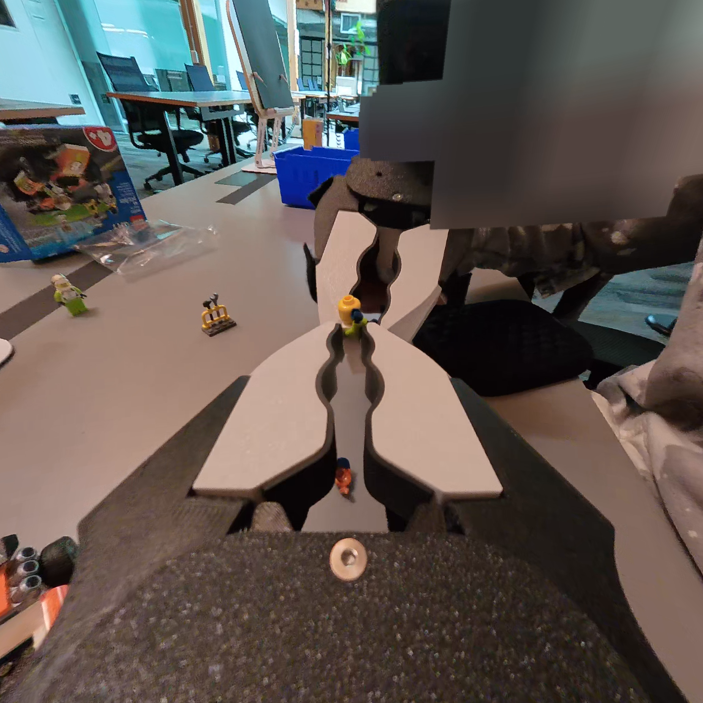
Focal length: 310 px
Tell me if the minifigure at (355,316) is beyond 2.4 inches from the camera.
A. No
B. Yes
B
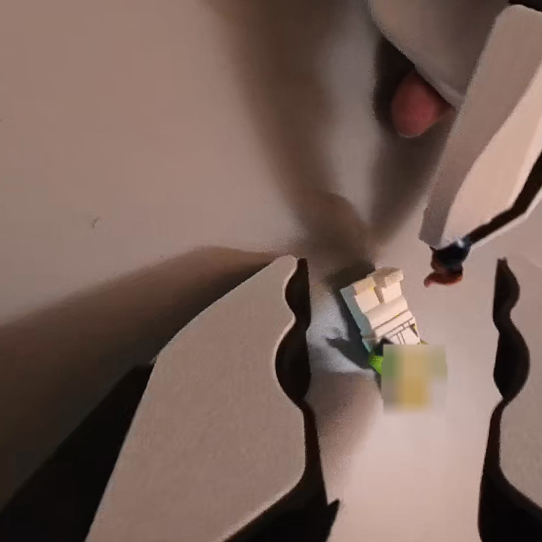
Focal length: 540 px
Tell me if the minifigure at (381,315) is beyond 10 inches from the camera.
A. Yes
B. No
B
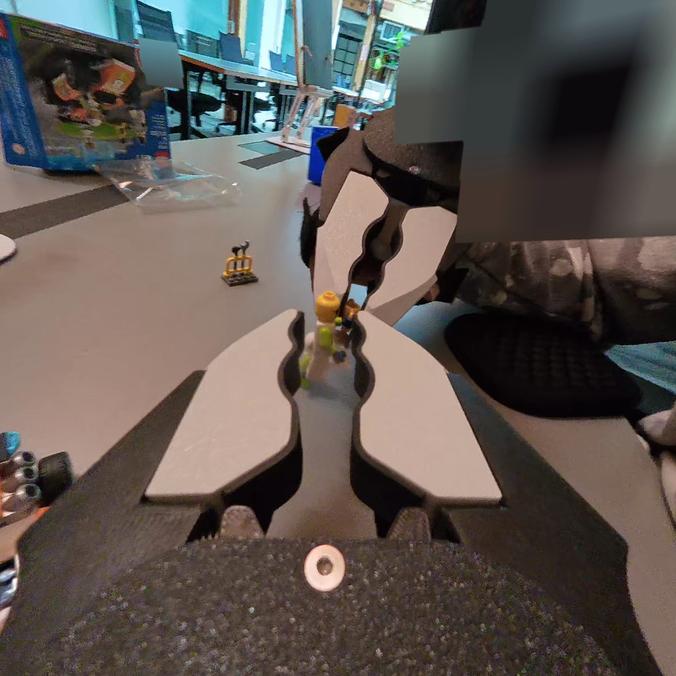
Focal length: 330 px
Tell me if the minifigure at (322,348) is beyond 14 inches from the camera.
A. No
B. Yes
A
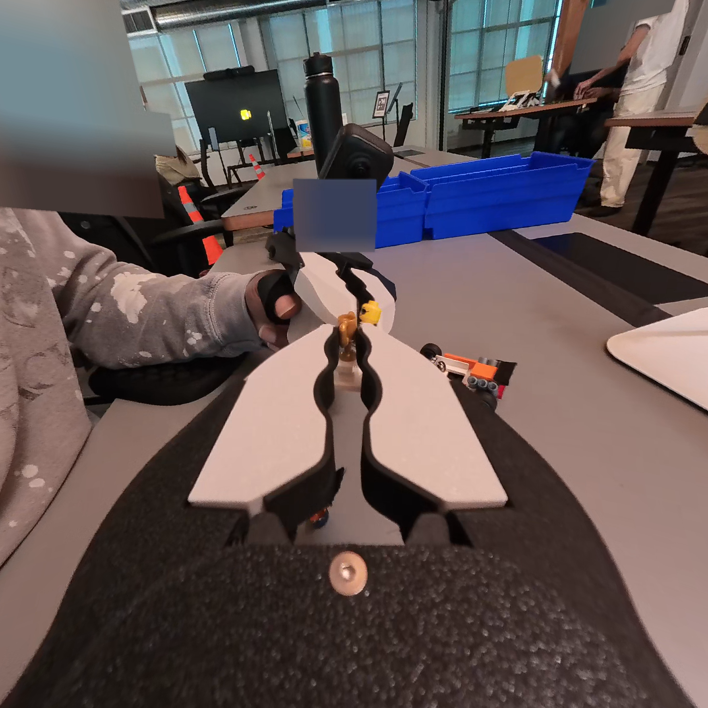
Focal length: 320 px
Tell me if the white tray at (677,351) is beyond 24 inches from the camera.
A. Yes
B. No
B
